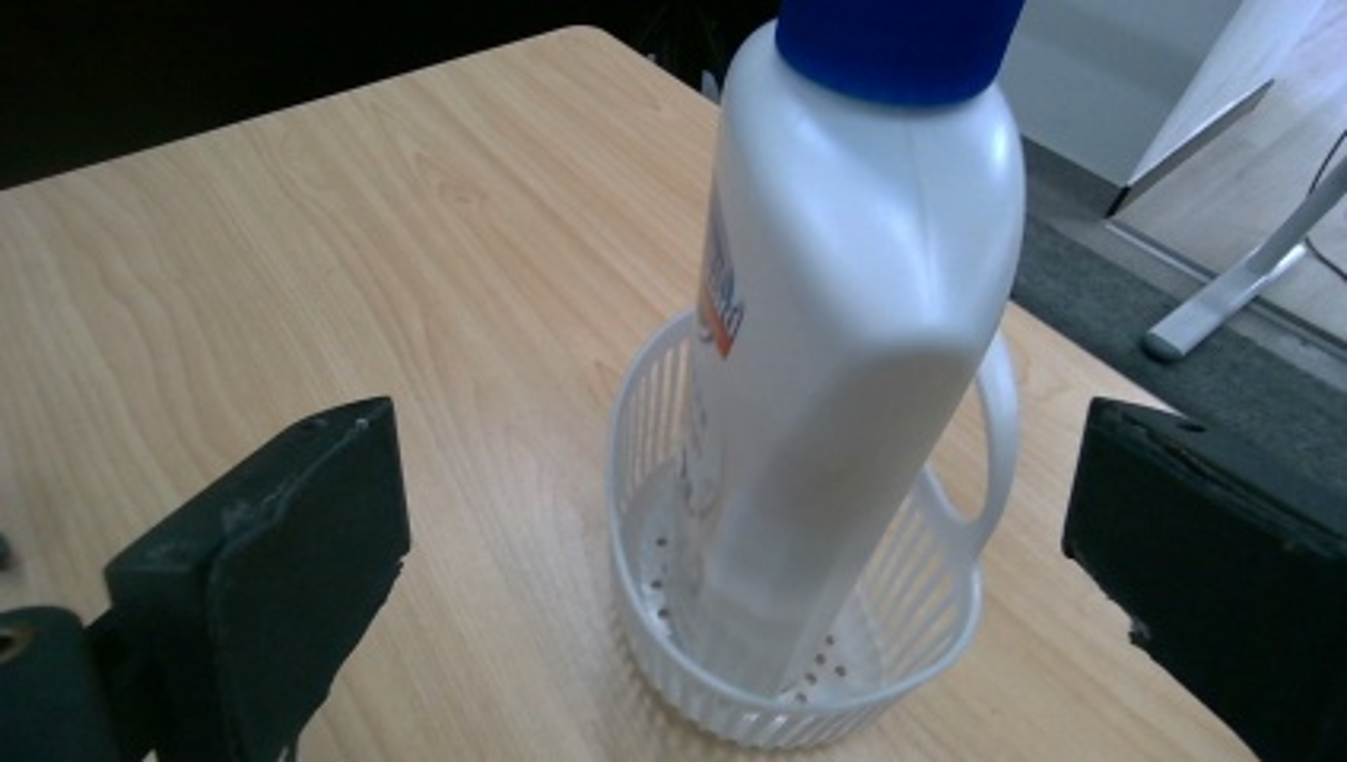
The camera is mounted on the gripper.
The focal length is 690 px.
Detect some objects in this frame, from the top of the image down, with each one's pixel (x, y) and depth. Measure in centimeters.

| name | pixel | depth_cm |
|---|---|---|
| white plastic bottle | [865, 214] | 10.2 |
| grey metal furniture leg | [1180, 331] | 115.5 |
| white plastic basket | [916, 608] | 21.2 |

